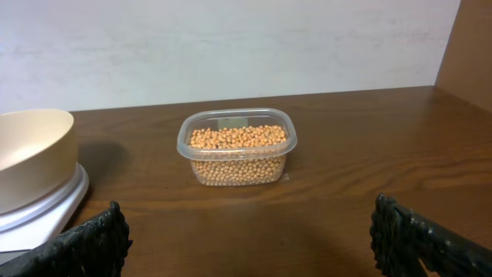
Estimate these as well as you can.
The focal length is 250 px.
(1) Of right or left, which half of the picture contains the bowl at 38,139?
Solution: left
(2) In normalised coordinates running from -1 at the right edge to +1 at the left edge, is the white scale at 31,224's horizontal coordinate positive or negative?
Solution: positive
